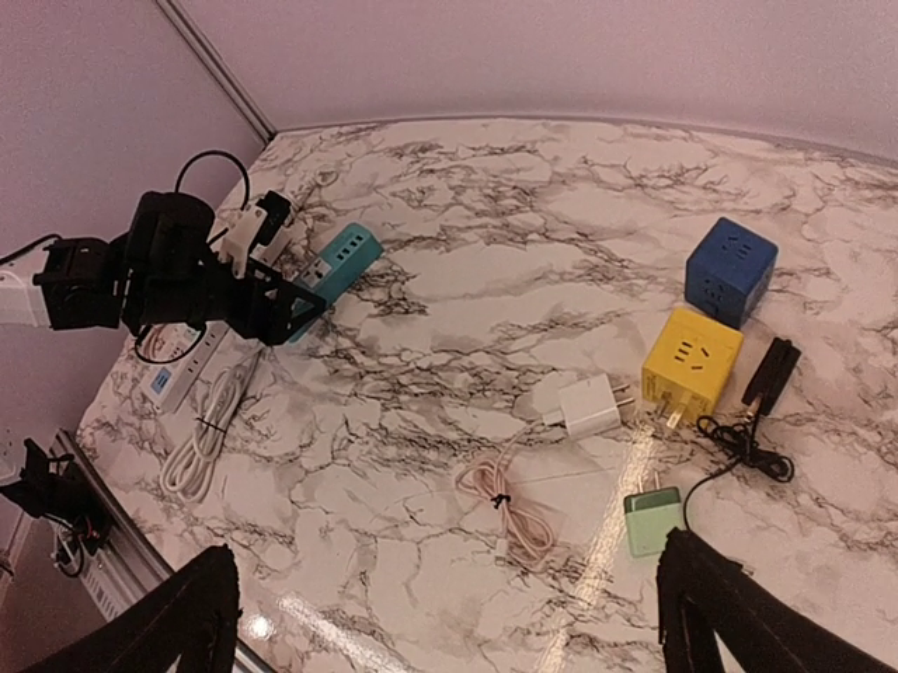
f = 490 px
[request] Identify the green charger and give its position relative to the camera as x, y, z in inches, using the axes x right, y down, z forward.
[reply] (5.7, 5.1, 11.5)
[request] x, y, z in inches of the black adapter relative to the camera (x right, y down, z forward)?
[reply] (9.5, 1.2, 11.6)
